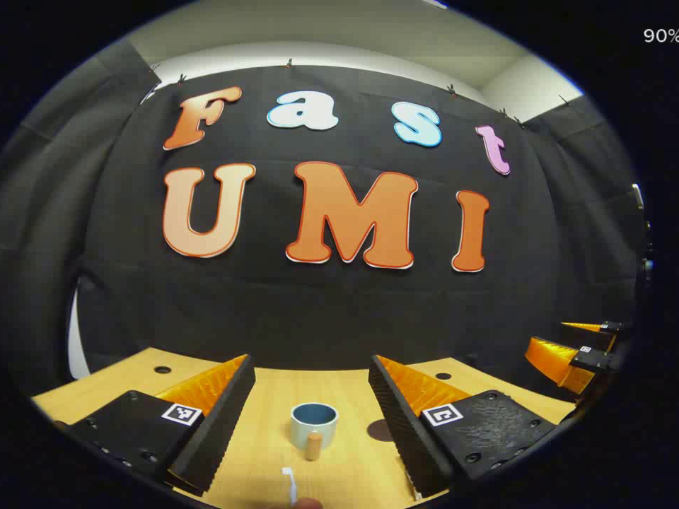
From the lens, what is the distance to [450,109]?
0.686m

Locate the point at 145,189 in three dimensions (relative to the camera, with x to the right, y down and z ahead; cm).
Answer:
(-68.6, -28.0, 55.8)

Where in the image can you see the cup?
(314,423)

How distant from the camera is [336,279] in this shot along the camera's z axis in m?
0.686

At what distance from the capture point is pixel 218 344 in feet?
2.047

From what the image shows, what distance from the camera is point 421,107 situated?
66.0 centimetres

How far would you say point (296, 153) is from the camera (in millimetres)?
648

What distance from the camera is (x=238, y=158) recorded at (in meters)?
0.621

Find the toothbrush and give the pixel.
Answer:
(293, 492)

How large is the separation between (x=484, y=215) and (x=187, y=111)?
3.999 ft

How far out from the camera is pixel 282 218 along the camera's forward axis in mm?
653

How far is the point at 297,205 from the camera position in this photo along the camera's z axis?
656mm

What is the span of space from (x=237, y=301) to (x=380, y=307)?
45.3 cm

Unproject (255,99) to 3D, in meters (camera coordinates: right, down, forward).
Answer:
(-0.294, -0.683, 0.628)

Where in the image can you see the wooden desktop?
[264,452]

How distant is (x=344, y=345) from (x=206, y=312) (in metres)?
0.471

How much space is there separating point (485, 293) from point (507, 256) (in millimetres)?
187
